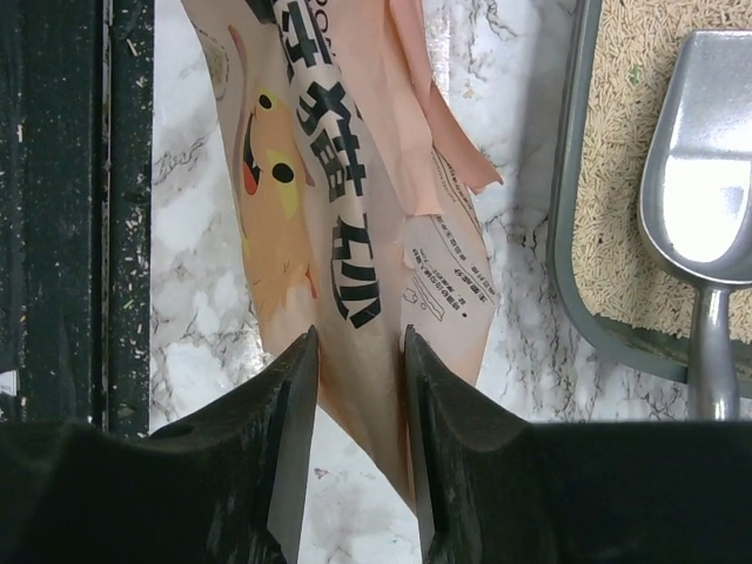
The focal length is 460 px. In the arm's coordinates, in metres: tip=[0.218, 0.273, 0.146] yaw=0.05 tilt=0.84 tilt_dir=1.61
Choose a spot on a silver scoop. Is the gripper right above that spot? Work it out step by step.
Silver scoop: at (696, 205)
Spot straight below the gripper: (360, 345)
Error right in the image ≈ 0.181 m
Error up in the image ≈ 0.058 m
Image right, in the arm's axes = (cos(yaw), sin(yaw)) = (cos(0.05), sin(0.05)) = (0.999, 0.050)
Image up, in the arm's axes = (-sin(yaw), cos(yaw)) = (-0.050, 0.999)
Move = error right × image right + error up × image up = 0.181 × (0.999, 0.050) + 0.058 × (-0.050, 0.999) = (0.178, 0.067) m
New position = tip + move = (0.218, 0.273) + (0.178, 0.067) = (0.396, 0.340) m
Length of the move = √(0.178² + 0.067²) = 0.190 m
Lined up (within 0.02 m)? 0.190 ≥ 0.02, so no
